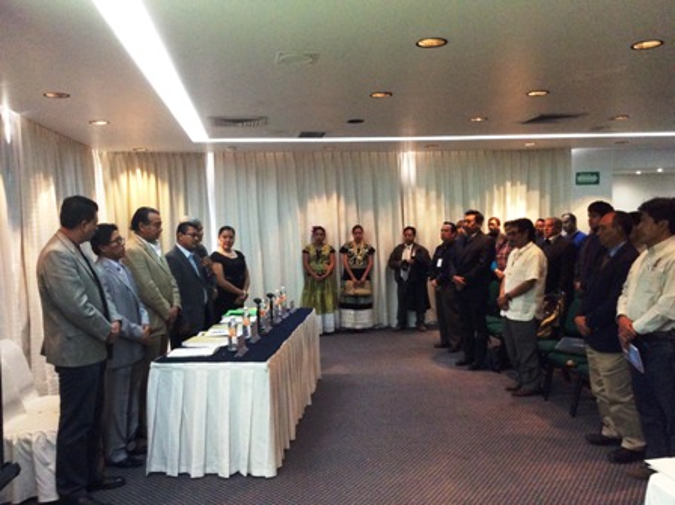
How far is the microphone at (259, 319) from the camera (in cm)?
492.8
